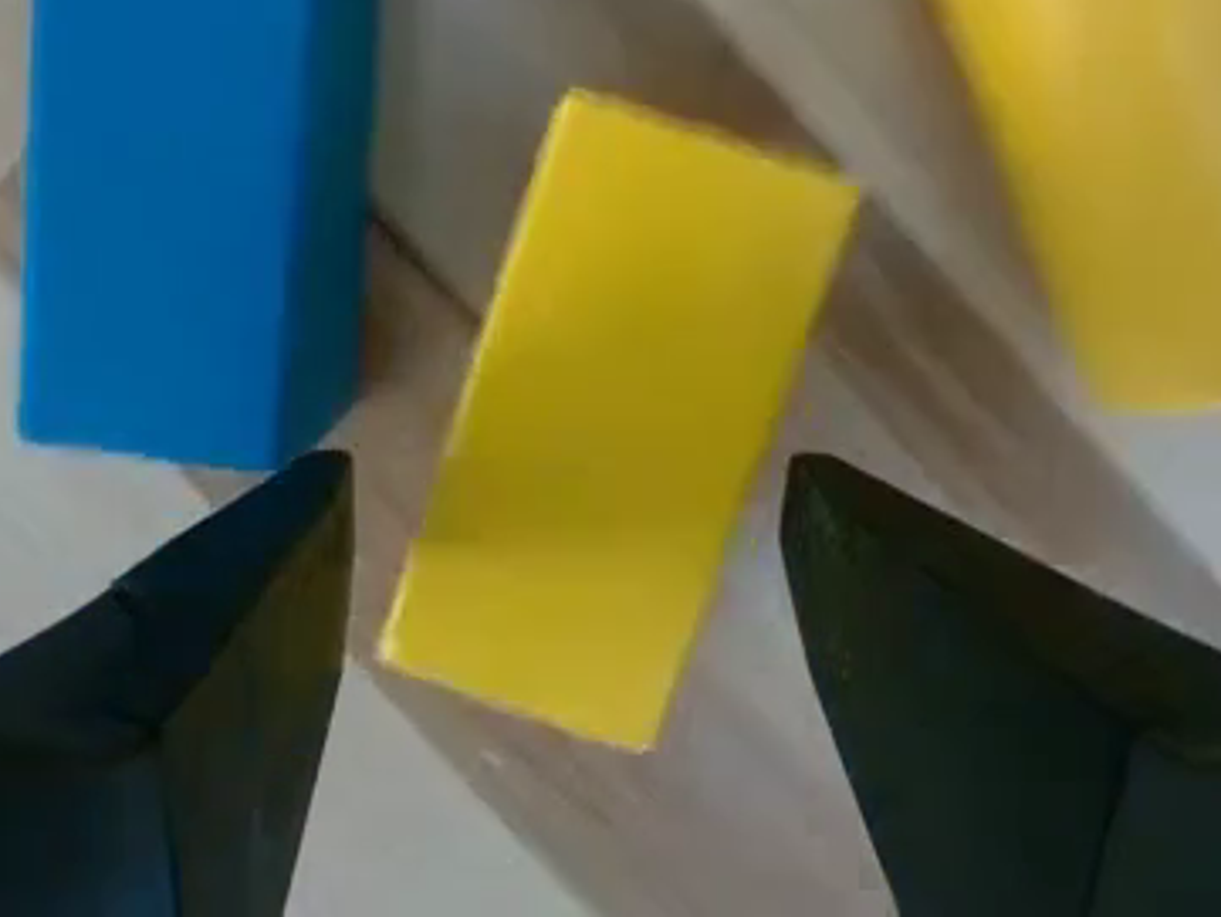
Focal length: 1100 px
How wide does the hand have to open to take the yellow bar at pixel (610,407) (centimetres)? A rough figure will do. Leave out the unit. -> 3
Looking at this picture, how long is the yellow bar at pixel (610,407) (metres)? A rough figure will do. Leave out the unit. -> 0.06
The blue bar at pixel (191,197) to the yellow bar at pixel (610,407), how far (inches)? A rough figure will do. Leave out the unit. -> 2
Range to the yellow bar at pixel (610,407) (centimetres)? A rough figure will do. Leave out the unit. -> 10
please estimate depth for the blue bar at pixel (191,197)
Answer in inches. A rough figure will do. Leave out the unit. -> 4
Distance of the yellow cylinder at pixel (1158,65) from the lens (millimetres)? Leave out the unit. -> 97
